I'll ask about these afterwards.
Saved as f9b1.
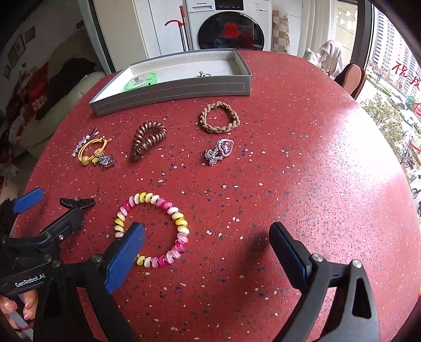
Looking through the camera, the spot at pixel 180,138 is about 0.19 m away.
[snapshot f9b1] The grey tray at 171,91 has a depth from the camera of 0.22 m.
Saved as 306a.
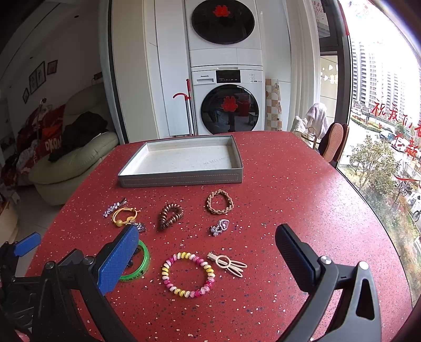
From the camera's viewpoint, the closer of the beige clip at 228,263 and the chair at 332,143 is the beige clip.
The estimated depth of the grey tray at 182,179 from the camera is 0.35 m.
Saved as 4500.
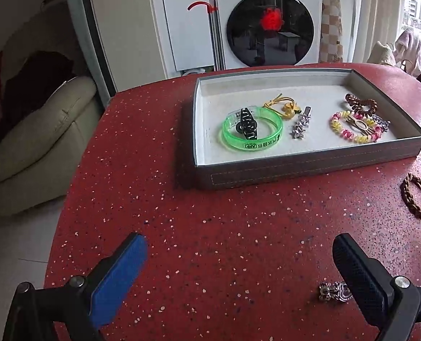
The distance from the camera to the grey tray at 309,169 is 0.21 m.
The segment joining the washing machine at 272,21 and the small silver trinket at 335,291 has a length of 1.25 m.
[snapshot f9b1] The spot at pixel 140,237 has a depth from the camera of 0.10 m.
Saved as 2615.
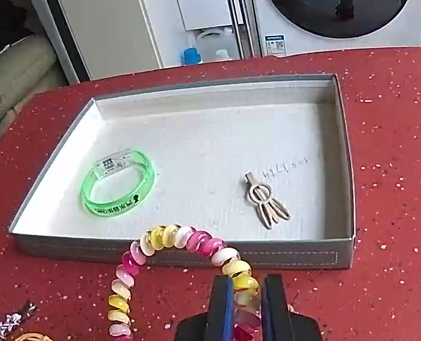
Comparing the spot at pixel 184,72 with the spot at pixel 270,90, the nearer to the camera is the spot at pixel 270,90.
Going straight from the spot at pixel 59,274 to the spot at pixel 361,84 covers 0.38 m.
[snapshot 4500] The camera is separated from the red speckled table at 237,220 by 0.20 m.
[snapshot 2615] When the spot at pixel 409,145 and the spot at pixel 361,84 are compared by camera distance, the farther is the spot at pixel 361,84.
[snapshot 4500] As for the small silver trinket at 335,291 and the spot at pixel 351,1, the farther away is the spot at pixel 351,1.
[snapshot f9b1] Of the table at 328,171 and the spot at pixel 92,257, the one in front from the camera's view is the spot at pixel 92,257.
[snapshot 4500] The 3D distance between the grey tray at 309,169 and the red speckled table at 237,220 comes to 0.09 m.
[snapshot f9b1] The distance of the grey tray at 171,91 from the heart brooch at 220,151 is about 0.14 m.
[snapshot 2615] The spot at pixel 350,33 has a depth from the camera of 1.17 m.
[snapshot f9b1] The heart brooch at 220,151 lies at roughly 0.16 m from the camera.
